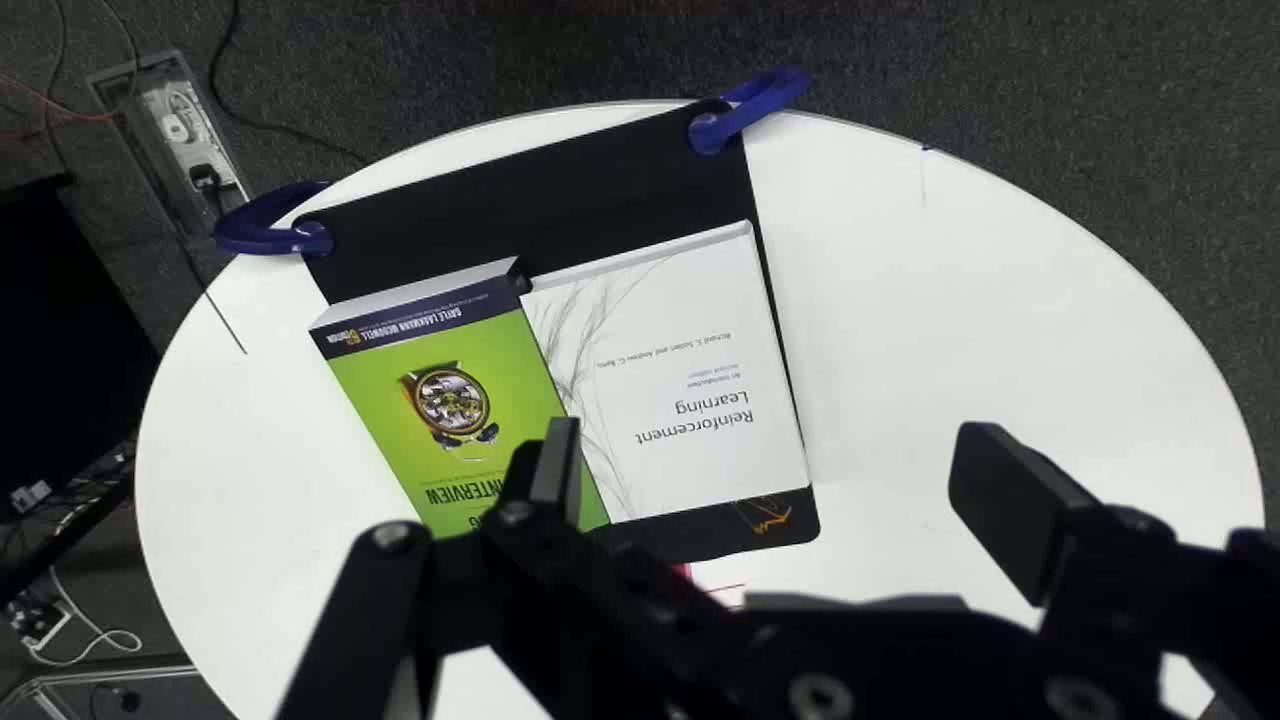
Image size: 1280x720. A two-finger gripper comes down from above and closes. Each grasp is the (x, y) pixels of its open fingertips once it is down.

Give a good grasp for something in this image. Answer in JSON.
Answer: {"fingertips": [[258, 271], [286, 197]]}

